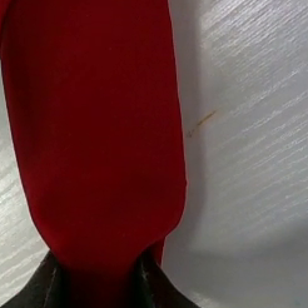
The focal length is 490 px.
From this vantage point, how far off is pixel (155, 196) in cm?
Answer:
It's about 12 centimetres away.
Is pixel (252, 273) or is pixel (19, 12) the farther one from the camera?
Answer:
pixel (252, 273)
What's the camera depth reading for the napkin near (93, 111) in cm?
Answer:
About 11 centimetres.
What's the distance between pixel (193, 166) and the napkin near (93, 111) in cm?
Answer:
Somewhere around 4 centimetres.
